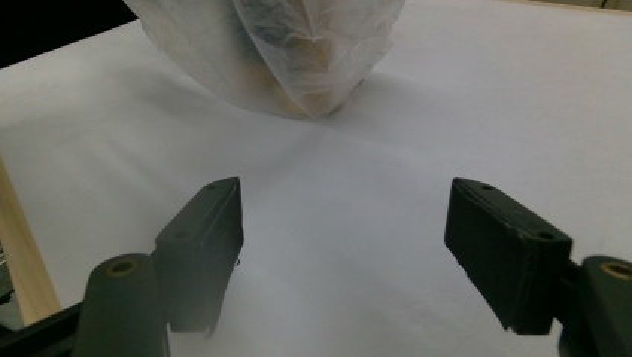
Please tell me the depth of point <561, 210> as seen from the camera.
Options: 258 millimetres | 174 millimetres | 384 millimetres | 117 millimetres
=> 174 millimetres
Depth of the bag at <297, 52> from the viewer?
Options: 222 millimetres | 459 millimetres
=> 222 millimetres
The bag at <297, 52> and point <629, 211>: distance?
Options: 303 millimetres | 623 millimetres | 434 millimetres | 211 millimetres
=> 211 millimetres
